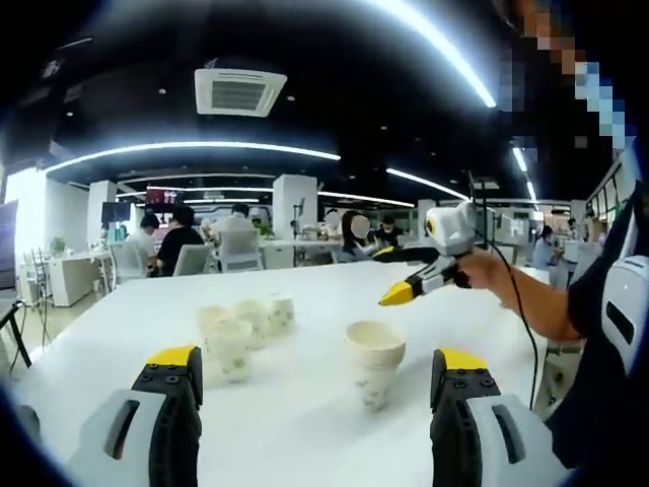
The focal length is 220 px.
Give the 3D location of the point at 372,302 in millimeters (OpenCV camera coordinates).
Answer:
(157, 148, 630)

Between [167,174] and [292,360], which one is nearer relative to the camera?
[292,360]

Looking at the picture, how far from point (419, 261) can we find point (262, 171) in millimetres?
5495

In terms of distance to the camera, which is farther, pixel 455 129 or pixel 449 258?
pixel 455 129

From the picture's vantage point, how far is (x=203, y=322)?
0.303 m

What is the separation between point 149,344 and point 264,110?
283.7 centimetres

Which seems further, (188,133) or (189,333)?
(188,133)

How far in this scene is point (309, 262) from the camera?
405.4cm

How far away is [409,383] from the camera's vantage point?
0.855ft

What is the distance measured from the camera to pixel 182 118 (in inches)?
87.86

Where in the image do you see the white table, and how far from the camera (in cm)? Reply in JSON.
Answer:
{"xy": [304, 426], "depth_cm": 19.0}

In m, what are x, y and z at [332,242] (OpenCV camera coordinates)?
(0.175, -0.180, 3.443)

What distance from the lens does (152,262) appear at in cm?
170.4

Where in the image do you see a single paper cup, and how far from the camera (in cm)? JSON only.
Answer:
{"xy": [374, 359], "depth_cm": 19.1}

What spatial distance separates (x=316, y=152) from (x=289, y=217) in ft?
5.331

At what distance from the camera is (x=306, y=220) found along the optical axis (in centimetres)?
495.0

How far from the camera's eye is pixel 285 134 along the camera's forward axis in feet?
10.613

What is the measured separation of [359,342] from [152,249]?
2.486 meters

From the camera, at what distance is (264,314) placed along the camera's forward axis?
1.237 feet
